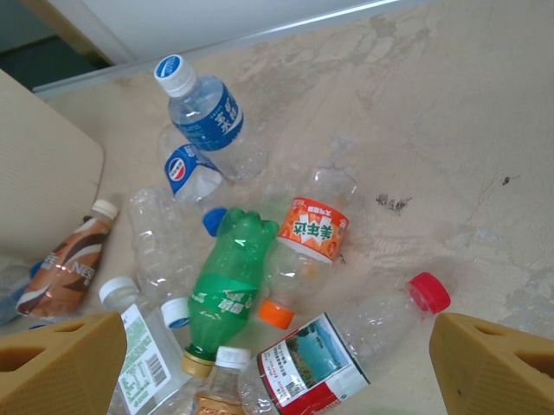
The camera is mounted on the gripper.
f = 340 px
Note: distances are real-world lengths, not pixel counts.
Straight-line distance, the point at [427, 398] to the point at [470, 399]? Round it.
~9 inches
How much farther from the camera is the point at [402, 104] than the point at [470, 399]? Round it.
~12 inches
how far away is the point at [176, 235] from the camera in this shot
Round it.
~15 inches
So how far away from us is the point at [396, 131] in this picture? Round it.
~14 inches
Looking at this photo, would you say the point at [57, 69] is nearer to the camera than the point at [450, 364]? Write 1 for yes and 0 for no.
0
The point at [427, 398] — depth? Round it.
~10 inches
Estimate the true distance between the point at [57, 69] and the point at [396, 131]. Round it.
~118 inches
